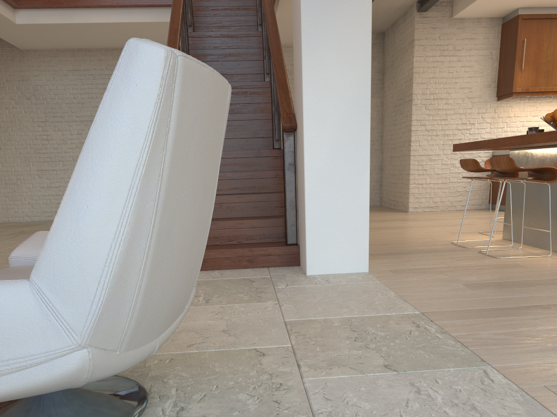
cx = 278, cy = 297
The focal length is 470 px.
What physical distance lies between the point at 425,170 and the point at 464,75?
1.48 meters

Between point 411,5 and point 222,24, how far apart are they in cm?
296

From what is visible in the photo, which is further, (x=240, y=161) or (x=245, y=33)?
(x=245, y=33)

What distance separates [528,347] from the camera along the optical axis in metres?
1.90

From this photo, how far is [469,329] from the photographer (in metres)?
2.12

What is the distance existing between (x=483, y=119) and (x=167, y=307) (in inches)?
297

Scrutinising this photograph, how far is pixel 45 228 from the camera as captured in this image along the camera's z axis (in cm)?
733

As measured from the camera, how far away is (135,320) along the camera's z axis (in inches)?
44.7

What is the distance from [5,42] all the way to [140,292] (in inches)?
359

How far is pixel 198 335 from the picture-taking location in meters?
2.19

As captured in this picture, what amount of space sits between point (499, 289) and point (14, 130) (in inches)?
338

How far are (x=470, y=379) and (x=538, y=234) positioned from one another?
3.01 m

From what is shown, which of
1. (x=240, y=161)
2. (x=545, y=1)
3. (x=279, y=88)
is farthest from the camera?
(x=545, y=1)

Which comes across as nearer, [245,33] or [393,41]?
[245,33]

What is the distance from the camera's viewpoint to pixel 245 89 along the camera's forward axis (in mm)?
5192

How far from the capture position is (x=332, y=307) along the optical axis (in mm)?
2557

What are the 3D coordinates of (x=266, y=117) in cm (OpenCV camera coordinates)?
(-12, -183, 481)

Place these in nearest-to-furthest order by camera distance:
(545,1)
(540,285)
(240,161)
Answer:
(540,285) → (240,161) → (545,1)

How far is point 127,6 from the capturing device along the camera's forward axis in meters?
6.71

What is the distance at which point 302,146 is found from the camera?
3206mm

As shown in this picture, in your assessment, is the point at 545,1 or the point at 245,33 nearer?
the point at 245,33

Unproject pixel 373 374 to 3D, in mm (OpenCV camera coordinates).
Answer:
(343, 282, 1705)

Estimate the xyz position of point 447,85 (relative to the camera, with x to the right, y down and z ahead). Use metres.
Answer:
(2.58, -3.22, 7.21)
